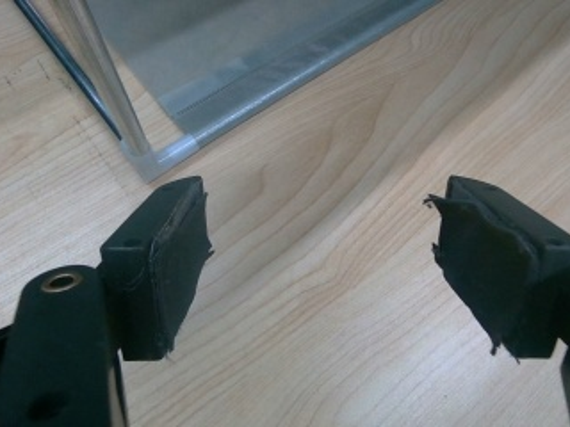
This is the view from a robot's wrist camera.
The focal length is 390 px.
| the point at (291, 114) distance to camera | 0.241 m |
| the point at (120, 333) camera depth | 0.077 m |
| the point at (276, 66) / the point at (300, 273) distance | 0.137 m |
